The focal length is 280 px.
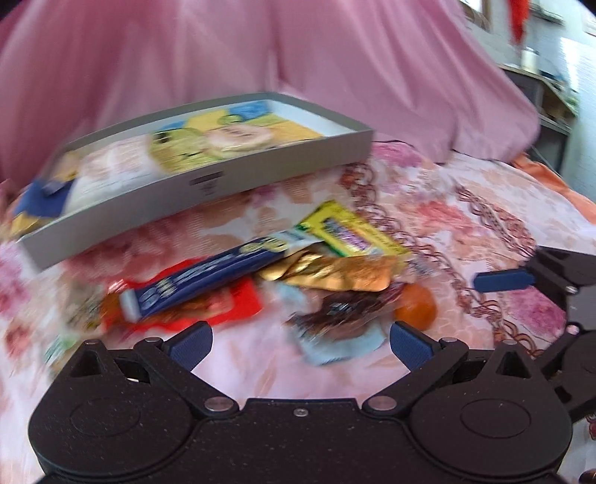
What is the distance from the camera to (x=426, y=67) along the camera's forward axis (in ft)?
1.51

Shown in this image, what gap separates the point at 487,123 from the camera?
49.7 cm

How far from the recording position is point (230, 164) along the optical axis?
7.63 inches

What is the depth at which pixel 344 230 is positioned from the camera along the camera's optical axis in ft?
0.86

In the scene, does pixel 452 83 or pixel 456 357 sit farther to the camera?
pixel 452 83

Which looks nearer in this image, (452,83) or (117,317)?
(117,317)

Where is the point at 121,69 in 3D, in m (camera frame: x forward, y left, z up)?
(0.319, 0.306, 0.322)

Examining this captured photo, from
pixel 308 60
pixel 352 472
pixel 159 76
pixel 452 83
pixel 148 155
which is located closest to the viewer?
pixel 352 472

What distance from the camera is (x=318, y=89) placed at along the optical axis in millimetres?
456

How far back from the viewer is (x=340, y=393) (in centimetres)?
15.8

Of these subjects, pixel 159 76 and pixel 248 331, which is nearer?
pixel 248 331

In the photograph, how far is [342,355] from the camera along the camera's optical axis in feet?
0.58

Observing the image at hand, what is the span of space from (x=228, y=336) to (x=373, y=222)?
19.3 cm

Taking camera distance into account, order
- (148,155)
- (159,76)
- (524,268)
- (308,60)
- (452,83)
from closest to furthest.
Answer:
(524,268) < (148,155) < (159,76) < (308,60) < (452,83)

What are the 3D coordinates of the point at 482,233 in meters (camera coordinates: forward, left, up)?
(0.296, -0.228, 0.031)

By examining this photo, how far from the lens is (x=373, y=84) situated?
0.48 meters

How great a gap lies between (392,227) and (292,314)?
156 mm

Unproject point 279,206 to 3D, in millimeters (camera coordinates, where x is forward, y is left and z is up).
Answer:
(269, 21, 50)

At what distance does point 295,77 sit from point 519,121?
1.703 ft

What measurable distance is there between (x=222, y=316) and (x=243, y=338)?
0.075 ft

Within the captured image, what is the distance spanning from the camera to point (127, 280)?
207mm

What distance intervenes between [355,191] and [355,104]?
286 millimetres

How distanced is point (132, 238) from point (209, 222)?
73 millimetres
